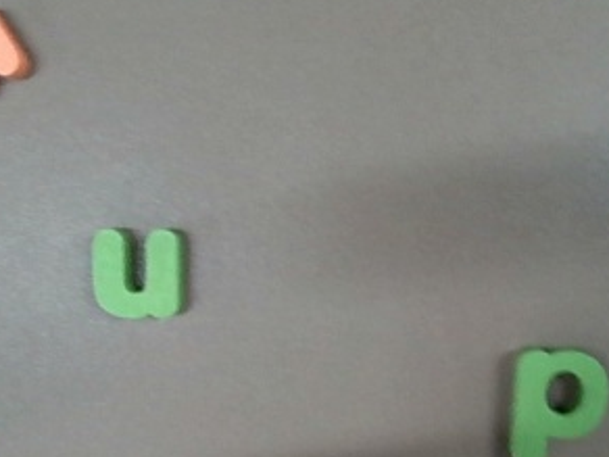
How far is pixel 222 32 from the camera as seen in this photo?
22.5 cm

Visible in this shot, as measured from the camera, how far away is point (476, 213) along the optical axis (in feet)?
0.724

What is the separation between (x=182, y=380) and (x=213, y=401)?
11 millimetres

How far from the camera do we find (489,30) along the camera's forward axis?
22.1 cm

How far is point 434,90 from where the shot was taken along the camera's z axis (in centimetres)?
22.2

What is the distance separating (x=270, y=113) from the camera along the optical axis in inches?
8.82

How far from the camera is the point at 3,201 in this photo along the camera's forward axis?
22.8 cm

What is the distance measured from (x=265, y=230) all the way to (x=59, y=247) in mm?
58

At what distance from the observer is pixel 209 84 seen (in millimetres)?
225

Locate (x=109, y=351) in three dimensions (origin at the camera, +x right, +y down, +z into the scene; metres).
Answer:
(-0.055, 0.035, 0.226)

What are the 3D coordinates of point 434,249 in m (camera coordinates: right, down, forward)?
(0.035, 0.006, 0.221)

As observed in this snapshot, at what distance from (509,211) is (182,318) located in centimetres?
9.4

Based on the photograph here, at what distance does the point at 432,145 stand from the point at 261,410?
3.40 inches

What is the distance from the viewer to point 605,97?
219mm

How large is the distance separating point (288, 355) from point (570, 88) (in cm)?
10.4

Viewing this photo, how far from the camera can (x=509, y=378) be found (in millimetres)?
220

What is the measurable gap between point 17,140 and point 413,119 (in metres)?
0.108

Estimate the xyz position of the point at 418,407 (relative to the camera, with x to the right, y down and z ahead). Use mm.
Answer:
(32, 50, 221)
